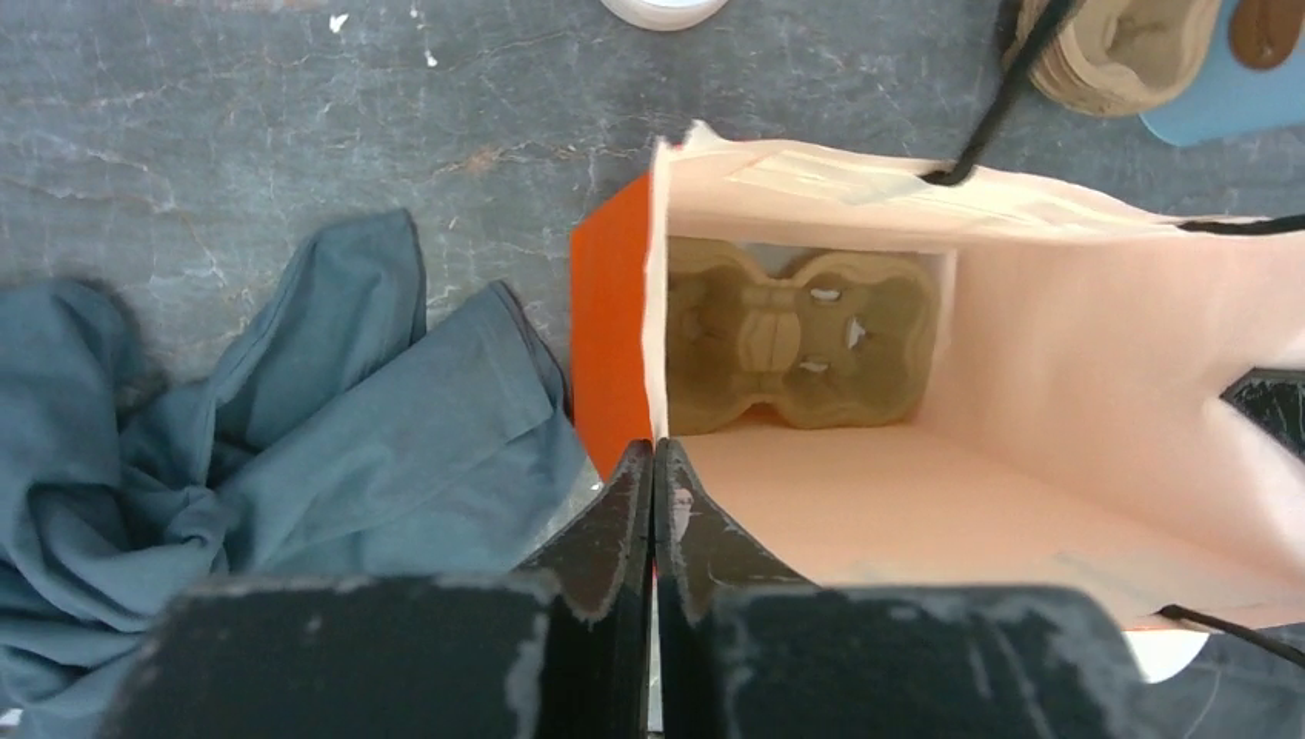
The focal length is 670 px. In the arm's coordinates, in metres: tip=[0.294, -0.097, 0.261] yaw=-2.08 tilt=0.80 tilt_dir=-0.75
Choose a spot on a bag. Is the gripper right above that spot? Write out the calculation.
Bag: pixel (1085, 468)
Spot straight below the gripper: (556, 359)
Offset right in the picture ≈ 0.201 m
Offset up in the picture ≈ -0.036 m
Picture right, in the arm's axes = (cos(yaw), sin(yaw)) = (cos(-2.08), sin(-2.08)) = (-0.487, -0.873)
Picture up, in the arm's axes = (-sin(yaw), cos(yaw)) = (0.873, -0.487)
Move = offset right * picture right + offset up * picture up = 0.201 * (-0.487, -0.873) + (-0.036) * (0.873, -0.487) = (-0.129, -0.158) m
Goal = tip + move = (0.294, -0.097) + (-0.129, -0.158) = (0.165, -0.255) m
Distance to move = sqrt((-0.129)^2 + (-0.158)^2) = 0.204 m
Lined up (within 0.02 m)? 0.204 >= 0.02, so no
